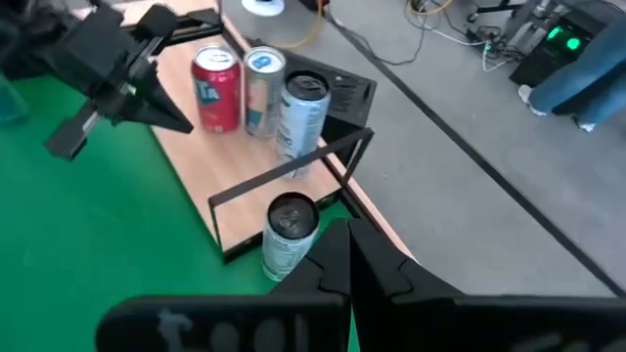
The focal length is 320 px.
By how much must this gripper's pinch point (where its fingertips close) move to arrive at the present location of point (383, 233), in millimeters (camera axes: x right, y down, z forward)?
(94, 66, 381)

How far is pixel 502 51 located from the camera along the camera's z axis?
247.4 centimetres

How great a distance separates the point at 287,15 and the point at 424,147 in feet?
4.52

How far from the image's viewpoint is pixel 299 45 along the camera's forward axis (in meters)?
2.12

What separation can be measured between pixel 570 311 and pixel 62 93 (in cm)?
70.1

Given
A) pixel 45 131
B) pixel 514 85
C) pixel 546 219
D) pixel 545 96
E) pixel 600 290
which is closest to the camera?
pixel 45 131

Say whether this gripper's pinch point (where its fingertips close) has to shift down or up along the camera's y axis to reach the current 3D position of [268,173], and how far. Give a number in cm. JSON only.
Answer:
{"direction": "up", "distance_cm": 2.4}

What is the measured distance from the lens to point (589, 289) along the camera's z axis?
1.50m

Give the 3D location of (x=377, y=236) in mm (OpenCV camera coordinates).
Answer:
(17, 16, 89)

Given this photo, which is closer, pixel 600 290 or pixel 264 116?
pixel 264 116

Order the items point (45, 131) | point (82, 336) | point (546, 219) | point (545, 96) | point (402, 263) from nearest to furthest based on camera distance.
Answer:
point (402, 263)
point (82, 336)
point (45, 131)
point (546, 219)
point (545, 96)

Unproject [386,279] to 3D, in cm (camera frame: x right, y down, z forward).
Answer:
(1.4, 2.1, 6.5)

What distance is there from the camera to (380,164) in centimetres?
168.3

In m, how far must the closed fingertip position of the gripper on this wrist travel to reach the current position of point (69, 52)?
0.27

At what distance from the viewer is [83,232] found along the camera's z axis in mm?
426

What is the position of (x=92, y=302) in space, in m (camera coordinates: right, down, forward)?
(-0.275, 0.152, 0.384)

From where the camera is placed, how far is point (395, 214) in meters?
1.53

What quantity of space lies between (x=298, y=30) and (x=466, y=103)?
1.25m

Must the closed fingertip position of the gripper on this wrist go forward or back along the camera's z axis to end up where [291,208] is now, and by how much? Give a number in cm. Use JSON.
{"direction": "forward", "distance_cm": 21.9}

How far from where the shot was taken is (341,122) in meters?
1.01

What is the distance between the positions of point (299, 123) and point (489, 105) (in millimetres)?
2183

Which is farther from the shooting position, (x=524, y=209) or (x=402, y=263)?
(x=524, y=209)

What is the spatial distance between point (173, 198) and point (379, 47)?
215.0 cm

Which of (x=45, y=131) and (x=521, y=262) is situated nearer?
(x=45, y=131)

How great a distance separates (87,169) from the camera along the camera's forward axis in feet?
1.55

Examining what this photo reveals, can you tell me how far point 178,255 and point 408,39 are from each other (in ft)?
8.07

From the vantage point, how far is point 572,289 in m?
1.48
